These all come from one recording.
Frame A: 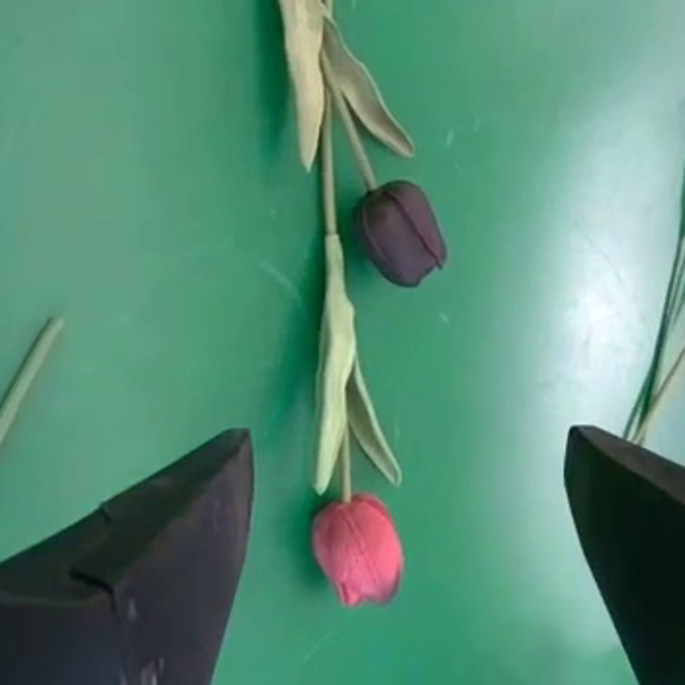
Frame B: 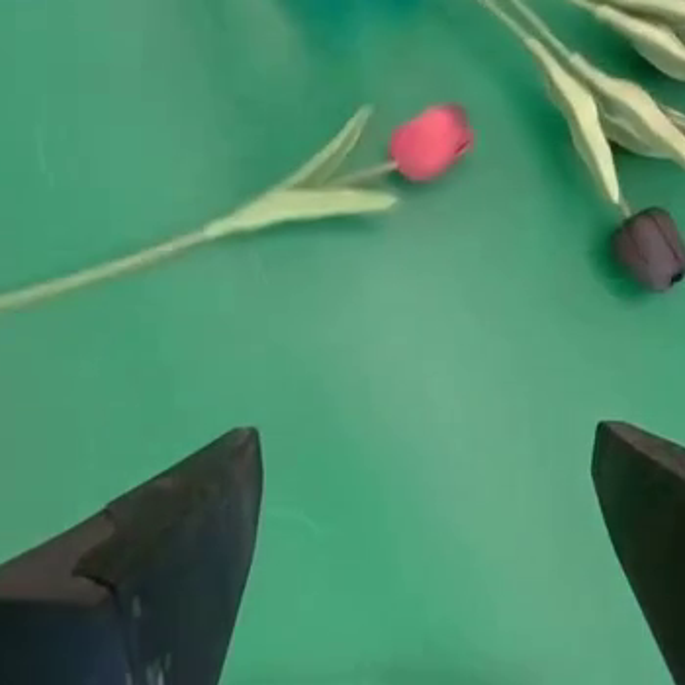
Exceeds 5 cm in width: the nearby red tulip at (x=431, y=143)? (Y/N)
N
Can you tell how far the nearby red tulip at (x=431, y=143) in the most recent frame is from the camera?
34.2 cm
